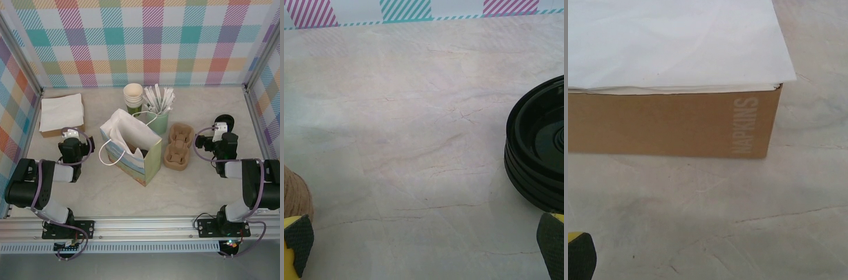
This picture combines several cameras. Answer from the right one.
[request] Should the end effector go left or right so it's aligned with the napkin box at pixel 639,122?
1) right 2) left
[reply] 2
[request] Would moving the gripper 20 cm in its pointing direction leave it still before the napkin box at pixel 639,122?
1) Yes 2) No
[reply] 2
